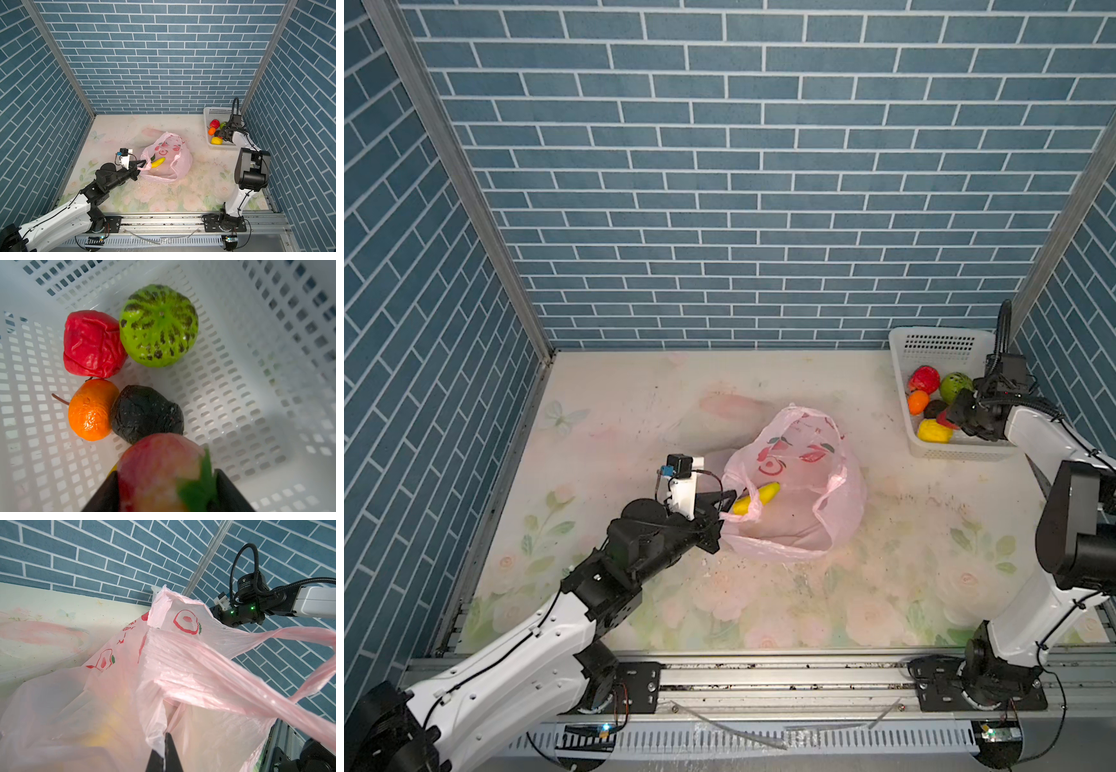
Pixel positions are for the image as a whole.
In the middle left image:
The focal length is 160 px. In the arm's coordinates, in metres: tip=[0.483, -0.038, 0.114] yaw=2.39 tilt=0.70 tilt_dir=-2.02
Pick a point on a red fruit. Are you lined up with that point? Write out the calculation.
Red fruit: at (92, 345)
Where the gripper would land, going straight down: (161, 475)
Error right in the image ≈ -0.077 m
Error up in the image ≈ 0.095 m
Image right, in the arm's axes = (cos(yaw), sin(yaw)) = (cos(2.39), sin(2.39)) = (-0.731, 0.683)
Image up, in the arm's axes = (-sin(yaw), cos(yaw)) = (-0.683, -0.731)
Move = error right * image right + error up * image up = -0.077 * (-0.731, 0.683) + 0.095 * (-0.683, -0.731) = (-0.009, -0.122) m
New position = tip + move = (0.483, -0.038) + (-0.009, -0.122) = (0.474, -0.160) m
Distance to move = sqrt((-0.009)^2 + (-0.122)^2) = 0.122 m
Lined up (within 0.02 m)? 0.122 >= 0.02, so no
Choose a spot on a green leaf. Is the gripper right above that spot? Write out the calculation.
Green leaf: at (195, 492)
Where the gripper would land, going straight down: (161, 475)
Error right in the image ≈ 0.020 m
Error up in the image ≈ 0.001 m
Image right, in the arm's axes = (cos(yaw), sin(yaw)) = (cos(2.39), sin(2.39)) = (-0.731, 0.683)
Image up, in the arm's axes = (-sin(yaw), cos(yaw)) = (-0.683, -0.731)
Move = error right * image right + error up * image up = 0.020 * (-0.731, 0.683) + 0.001 * (-0.683, -0.731) = (-0.015, 0.013) m
New position = tip + move = (0.483, -0.038) + (-0.015, 0.013) = (0.468, -0.025) m
Distance to move = sqrt((-0.015)^2 + 0.013^2) = 0.01985 m
Lined up (within 0.02 m)? 0.01985 < 0.02, so yes
